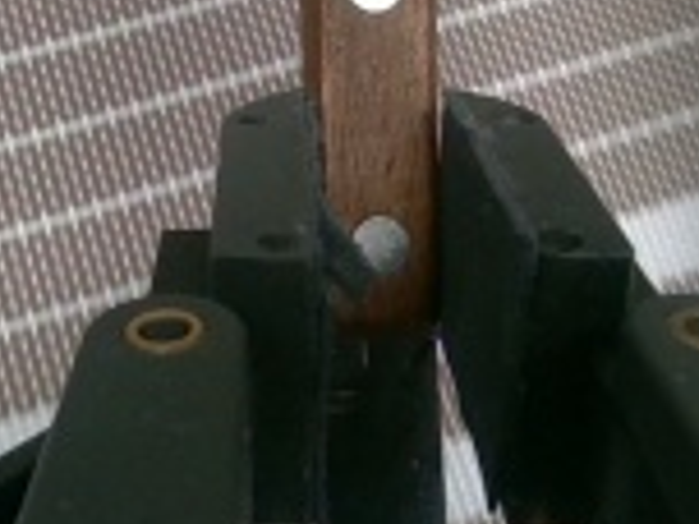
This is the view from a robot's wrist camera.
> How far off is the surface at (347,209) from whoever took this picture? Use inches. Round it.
4
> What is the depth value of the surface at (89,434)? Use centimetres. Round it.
6
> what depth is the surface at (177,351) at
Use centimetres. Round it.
7
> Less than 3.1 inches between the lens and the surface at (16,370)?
no
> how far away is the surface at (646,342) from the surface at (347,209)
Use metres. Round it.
0.03
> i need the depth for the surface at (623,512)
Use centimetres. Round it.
8
